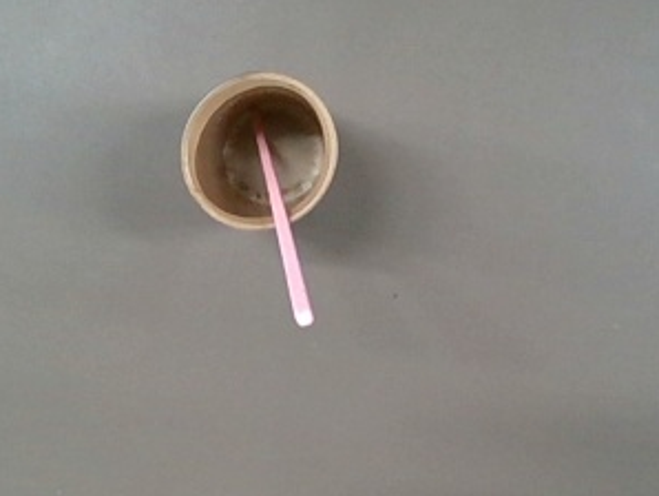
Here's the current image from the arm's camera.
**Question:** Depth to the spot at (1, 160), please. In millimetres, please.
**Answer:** 576

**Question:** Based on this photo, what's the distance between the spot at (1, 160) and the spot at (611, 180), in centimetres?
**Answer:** 40.9

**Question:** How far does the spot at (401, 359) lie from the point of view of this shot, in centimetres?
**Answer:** 58.9

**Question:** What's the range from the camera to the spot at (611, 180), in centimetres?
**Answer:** 57.8

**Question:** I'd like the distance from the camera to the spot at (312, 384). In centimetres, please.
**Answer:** 59.0

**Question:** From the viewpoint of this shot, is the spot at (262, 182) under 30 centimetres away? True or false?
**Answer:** false

